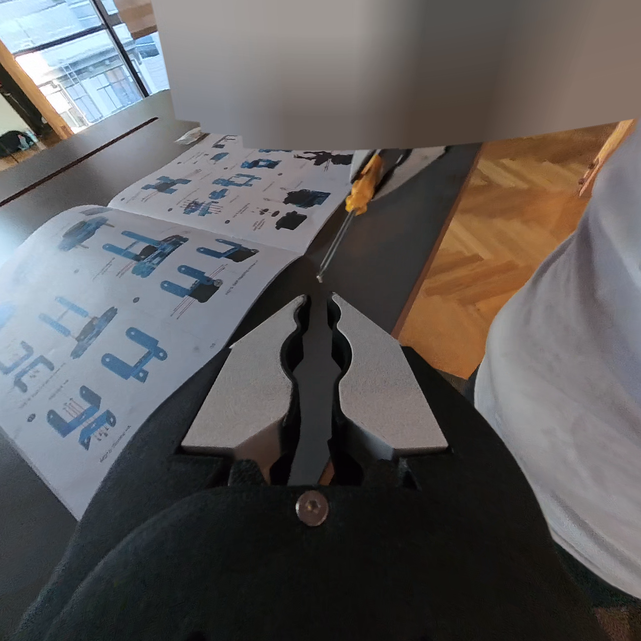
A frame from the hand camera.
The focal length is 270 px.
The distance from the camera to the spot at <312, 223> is 241 millimetres.
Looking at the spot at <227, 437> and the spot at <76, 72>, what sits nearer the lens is the spot at <227, 437>.
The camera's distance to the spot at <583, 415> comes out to 206 millimetres.
